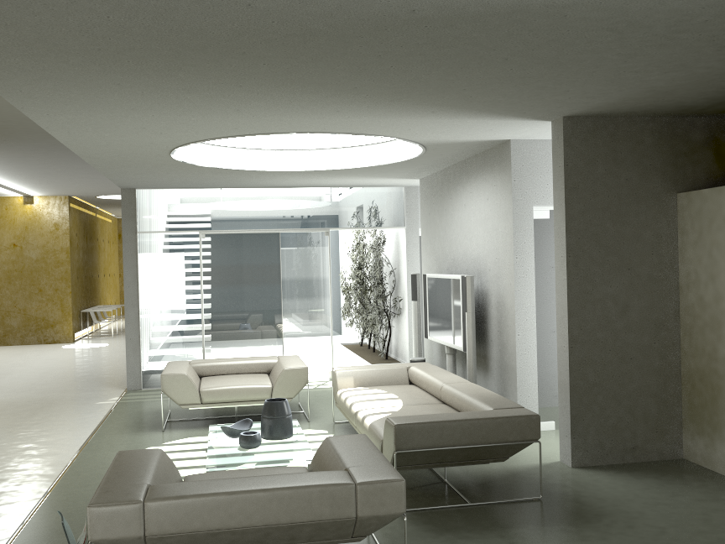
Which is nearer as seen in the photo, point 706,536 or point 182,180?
point 706,536

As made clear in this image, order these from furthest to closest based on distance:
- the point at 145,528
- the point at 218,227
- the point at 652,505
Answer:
the point at 218,227 > the point at 652,505 > the point at 145,528

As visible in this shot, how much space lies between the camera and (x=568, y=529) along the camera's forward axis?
4.45 metres

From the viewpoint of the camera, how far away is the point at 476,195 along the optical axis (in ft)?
25.2

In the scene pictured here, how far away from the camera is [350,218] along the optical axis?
10503 millimetres

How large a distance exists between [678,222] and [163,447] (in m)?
4.82

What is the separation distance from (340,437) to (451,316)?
3.64m

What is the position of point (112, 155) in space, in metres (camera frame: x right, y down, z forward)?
(-2.37, -1.10, 7.03)

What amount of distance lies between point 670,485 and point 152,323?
6957 mm

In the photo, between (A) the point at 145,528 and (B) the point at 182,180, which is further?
(B) the point at 182,180

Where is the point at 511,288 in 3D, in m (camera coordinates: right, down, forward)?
(1.36, 0.15, 6.82)

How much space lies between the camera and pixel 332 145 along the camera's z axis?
8442 millimetres

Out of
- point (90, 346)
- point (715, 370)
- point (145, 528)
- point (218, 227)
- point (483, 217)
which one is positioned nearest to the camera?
point (145, 528)

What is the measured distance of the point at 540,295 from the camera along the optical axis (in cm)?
698

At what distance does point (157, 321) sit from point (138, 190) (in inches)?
69.5

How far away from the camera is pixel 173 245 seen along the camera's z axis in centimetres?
1006

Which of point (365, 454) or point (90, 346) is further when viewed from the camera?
point (90, 346)

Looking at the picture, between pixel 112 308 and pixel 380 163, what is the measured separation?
12077 mm

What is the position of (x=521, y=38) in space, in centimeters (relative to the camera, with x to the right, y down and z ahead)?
(78, -114, 364)

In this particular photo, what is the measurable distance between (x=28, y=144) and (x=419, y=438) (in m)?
7.42

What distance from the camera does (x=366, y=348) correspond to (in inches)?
511

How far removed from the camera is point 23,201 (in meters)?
16.4

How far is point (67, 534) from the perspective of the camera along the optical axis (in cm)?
397
